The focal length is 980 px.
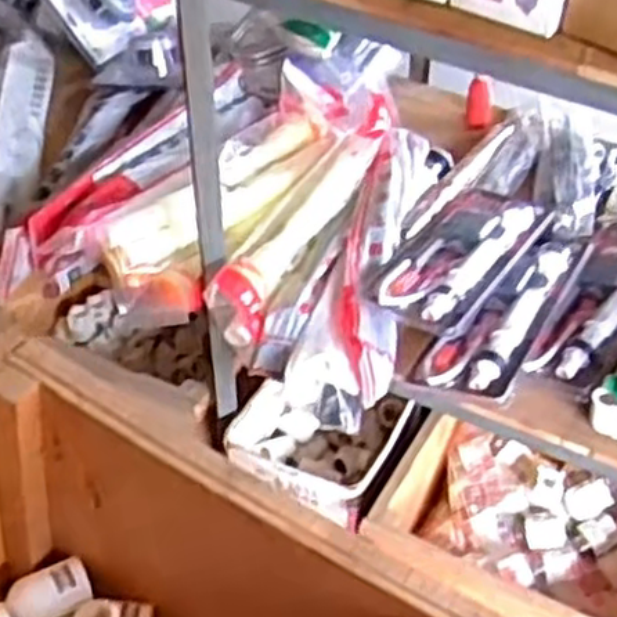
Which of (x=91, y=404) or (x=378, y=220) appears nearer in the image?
(x=91, y=404)

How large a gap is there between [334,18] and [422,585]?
1.809 ft

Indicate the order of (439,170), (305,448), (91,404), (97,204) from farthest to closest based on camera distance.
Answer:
(305,448) > (439,170) > (97,204) > (91,404)

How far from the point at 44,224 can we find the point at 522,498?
31.52 inches

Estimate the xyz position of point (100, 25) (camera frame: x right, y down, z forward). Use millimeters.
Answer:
(-308, -421, 1479)

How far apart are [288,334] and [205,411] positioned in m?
0.290

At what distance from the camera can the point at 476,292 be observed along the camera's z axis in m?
1.191

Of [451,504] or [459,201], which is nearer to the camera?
[459,201]

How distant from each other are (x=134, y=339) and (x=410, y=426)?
0.496 meters

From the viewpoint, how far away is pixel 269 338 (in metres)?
1.201

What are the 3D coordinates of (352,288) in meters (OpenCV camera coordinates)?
(0.054, -0.025, 1.193)

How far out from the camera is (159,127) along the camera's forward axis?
135.0 cm

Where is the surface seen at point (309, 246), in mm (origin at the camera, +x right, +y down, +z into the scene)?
(2, -78, 1241)

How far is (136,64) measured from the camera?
1.496 meters

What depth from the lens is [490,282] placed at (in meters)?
1.208

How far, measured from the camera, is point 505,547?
1443mm

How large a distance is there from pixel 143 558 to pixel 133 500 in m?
0.066

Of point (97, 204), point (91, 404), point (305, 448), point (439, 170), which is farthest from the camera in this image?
point (305, 448)

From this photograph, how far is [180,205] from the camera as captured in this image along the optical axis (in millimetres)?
1239

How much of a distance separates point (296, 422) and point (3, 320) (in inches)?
18.89

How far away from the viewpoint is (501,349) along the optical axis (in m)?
1.163

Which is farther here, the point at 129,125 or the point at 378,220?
the point at 129,125

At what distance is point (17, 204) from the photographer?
1338mm
